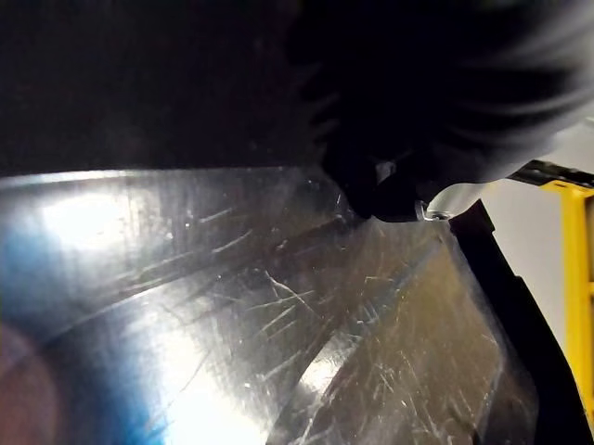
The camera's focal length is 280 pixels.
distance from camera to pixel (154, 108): 6.6 centimetres.
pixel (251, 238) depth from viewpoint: 9.4 centimetres.
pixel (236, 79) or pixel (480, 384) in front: Pixel (236, 79).
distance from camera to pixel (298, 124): 9.2 centimetres.
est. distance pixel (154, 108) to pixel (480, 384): 18.7 centimetres.
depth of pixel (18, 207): 7.4 centimetres.
